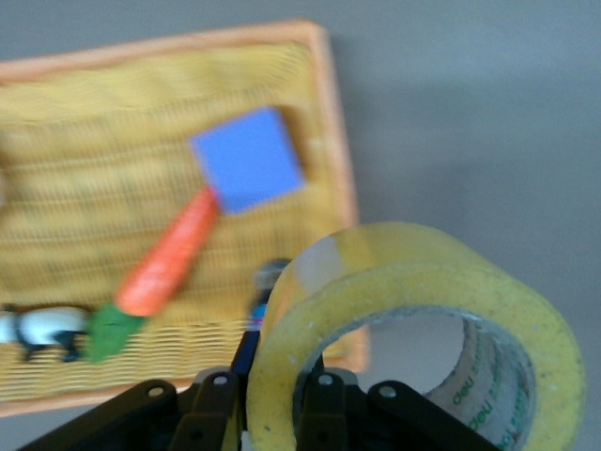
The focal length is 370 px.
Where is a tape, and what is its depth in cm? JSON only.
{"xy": [514, 385], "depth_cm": 13.2}
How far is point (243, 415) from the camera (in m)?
0.125
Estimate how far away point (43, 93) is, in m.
0.264
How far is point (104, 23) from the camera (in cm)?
28.3
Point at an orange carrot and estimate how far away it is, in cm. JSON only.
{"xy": [146, 288], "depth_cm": 31.6}
